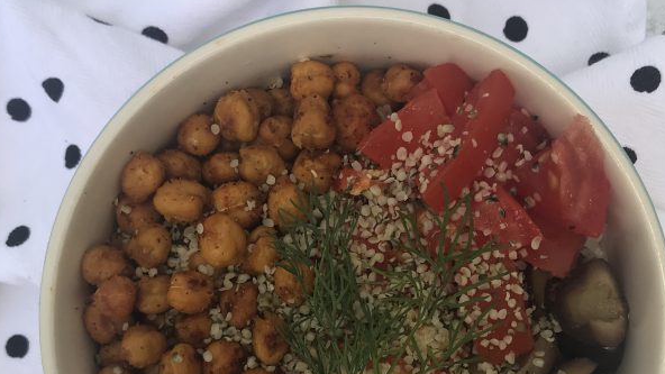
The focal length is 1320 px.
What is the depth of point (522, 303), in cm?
32.3
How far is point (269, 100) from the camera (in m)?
0.335
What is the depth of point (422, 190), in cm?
32.1
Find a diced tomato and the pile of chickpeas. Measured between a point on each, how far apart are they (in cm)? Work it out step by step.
Diced tomato: pixel (473, 139), depth ≈ 31.6 cm
Pile of chickpeas: pixel (224, 298), depth ≈ 33.6 cm
Difference across the image ≈ 7.2 cm
Depth difference = 33.6 − 31.6 = 2.0 cm
Total distance = √(difference across the image² + depth difference²) = √(7.2² + 2.0²) = 7.5 cm
